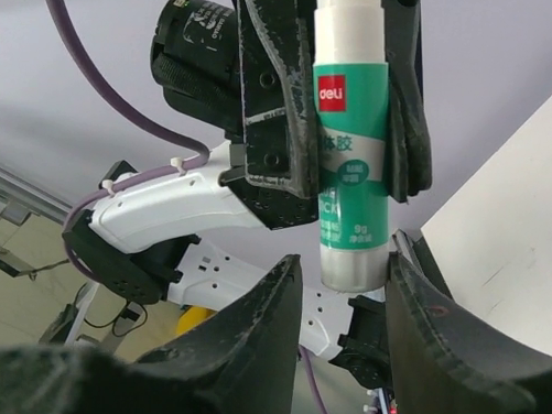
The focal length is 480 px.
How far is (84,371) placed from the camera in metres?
0.034

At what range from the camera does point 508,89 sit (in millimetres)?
703

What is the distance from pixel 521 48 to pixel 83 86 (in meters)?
0.654

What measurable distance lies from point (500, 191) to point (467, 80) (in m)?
0.183

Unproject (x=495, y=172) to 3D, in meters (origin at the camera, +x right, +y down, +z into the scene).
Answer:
(0.336, -0.053, 0.688)

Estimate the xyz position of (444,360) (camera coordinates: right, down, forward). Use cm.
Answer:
(2.4, 2.2, 6.5)

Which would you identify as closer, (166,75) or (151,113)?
(166,75)

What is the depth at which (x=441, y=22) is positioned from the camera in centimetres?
66.3

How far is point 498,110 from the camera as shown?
28.40 inches

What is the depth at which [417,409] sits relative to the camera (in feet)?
0.228

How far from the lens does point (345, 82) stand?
11.5 cm

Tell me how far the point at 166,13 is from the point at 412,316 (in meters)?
0.236

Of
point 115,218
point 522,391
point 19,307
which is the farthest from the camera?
point 19,307

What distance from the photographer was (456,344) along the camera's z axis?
0.242 ft

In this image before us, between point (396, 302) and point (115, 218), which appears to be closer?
point (396, 302)

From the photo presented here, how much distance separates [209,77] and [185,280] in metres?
0.273

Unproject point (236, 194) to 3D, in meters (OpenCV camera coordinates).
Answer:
(-0.027, -0.009, 0.346)

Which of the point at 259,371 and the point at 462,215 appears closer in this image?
the point at 259,371

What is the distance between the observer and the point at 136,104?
74.6cm

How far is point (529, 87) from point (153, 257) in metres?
0.605

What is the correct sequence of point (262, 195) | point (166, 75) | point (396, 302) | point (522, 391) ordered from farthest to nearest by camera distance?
point (262, 195)
point (166, 75)
point (396, 302)
point (522, 391)

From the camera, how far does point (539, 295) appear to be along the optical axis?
1.622 feet

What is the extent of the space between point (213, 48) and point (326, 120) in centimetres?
17.0
